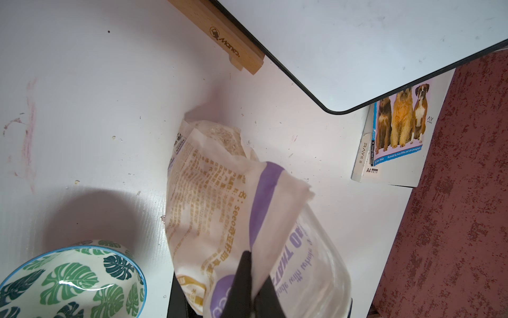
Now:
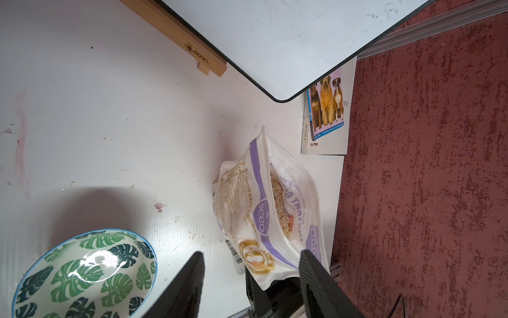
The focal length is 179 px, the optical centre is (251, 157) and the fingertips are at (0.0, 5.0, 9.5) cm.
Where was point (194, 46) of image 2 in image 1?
[221, 33]
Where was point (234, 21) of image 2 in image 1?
out of view
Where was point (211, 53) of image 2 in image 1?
[244, 43]
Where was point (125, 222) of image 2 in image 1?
[127, 230]
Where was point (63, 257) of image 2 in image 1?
[56, 260]
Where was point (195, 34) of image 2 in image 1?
[233, 22]
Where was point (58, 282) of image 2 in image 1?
[50, 283]
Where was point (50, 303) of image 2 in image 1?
[37, 305]
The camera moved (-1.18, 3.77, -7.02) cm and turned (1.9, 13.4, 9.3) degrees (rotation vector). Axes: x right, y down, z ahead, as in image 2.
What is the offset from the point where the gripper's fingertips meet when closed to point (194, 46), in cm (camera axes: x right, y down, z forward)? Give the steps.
Same point in image 1: (221, 33)
Lens distortion: small
With the camera's turn undone = (221, 33) rotated by (-1.9, -13.4, -9.3) degrees = (156, 42)
Shift in x = 156 − 194 = -38 px
Pixels from centre = 156 − 251 = -95 px
Depth = (focal length × move right − pixels from centre × move ahead) / shift = (179 × (-1.18) − (-95) × (-7.02)) / (-38) = (-211.22 − 666.9) / (-38) = -878.12 / (-38) = 23.1 cm
Right of the camera ≈ -7.5 cm
Down from the camera ≈ -13.5 cm
From the fingertips = (right, down, depth) − fingertips = (-7.5, -13.5, 23.1) − (0.0, 5.0, 9.5) = (-7.5, -18.5, 13.6) cm
Between the fingers? no
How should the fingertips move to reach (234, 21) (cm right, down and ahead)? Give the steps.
Same point in image 1: out of view, so can't triangulate
Estimated depth ≈ 23.0 cm
Right of the camera ≈ -2.3 cm
Down from the camera ≈ -16.4 cm
From the fingertips = (right, down, depth) − fingertips = (-2.3, -16.4, 23.0) − (0.0, 5.0, 9.5) = (-2.3, -21.4, 13.5) cm
Between the fingers? no
